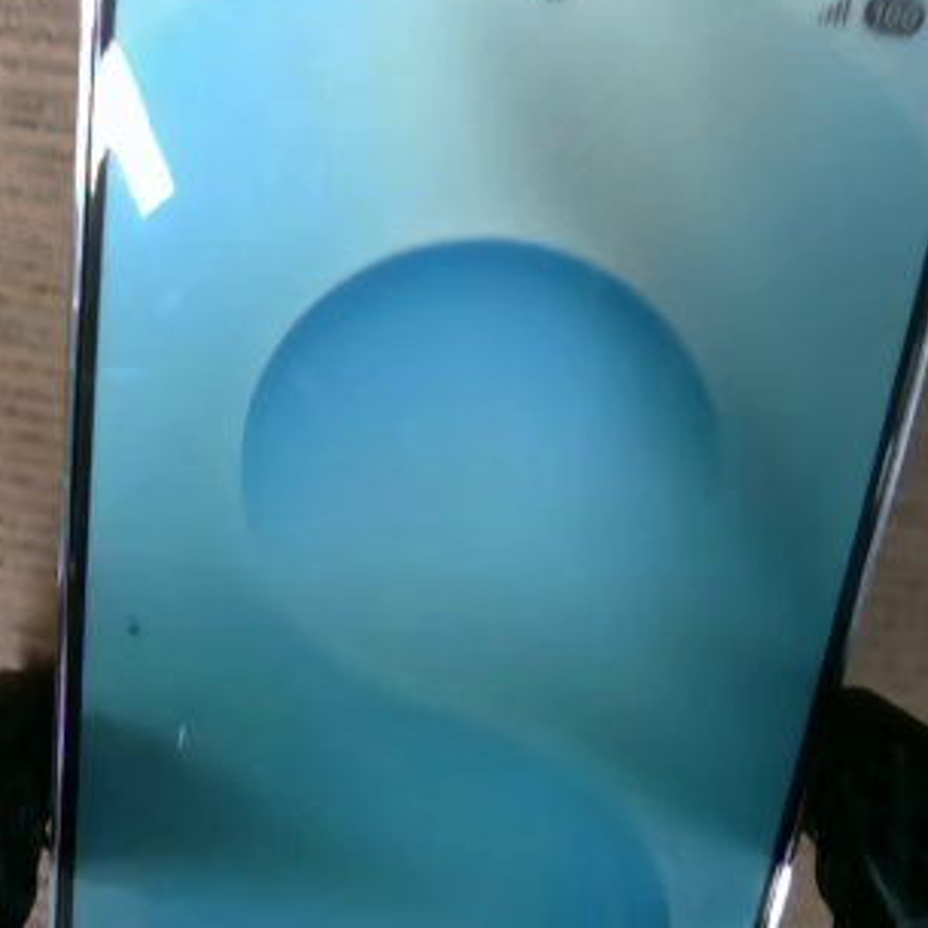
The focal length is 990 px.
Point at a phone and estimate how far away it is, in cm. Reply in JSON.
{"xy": [524, 162], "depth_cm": 7.8}
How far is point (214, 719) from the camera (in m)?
0.09
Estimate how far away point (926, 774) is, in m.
0.08
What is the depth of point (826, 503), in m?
0.09
